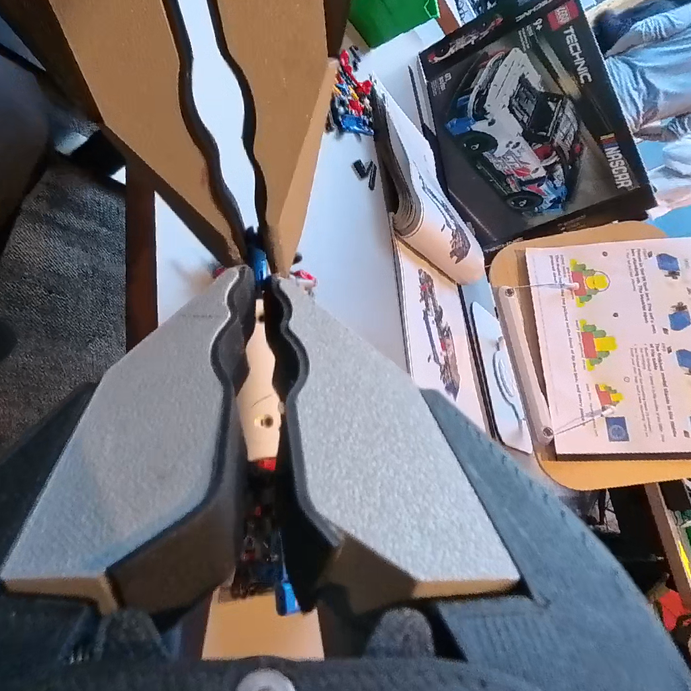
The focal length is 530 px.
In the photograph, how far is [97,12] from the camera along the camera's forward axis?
0.111 metres

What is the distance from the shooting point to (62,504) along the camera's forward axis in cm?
6.8

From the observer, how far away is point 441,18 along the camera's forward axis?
1.089m

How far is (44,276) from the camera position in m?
0.963

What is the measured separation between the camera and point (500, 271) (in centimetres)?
79.6

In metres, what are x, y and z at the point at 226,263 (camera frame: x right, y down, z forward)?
(-0.037, -0.025, 0.156)

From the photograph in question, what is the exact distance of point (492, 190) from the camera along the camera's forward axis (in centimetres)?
91.3

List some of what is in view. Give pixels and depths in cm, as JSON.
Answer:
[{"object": "stand", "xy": [646, 472], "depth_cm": 73.4}, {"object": "open instruction booklet", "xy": [424, 196], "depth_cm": 68.7}, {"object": "Lego box", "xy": [534, 113], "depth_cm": 90.9}]

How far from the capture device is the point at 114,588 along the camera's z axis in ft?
0.198

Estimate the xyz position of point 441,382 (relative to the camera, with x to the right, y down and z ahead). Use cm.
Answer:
(10.7, 4.4, 66.5)

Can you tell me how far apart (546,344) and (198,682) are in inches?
30.19

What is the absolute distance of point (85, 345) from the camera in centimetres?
100.4
